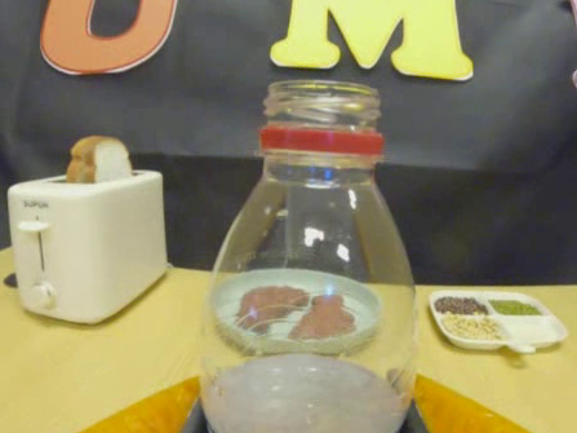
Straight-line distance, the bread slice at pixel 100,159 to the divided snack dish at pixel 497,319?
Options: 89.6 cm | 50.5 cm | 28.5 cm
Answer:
50.5 cm
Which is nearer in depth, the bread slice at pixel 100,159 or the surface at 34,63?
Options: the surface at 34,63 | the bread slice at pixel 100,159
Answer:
the bread slice at pixel 100,159
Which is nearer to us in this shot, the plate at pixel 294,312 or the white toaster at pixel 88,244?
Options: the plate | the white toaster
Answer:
the plate
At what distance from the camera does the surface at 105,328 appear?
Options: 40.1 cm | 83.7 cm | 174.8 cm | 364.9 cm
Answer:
40.1 cm
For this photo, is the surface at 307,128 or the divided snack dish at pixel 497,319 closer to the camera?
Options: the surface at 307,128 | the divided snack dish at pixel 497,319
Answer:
the surface at 307,128
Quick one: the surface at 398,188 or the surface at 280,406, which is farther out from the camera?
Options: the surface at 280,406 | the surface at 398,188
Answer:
the surface at 398,188
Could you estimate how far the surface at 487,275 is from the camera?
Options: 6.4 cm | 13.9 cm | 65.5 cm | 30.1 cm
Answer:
65.5 cm
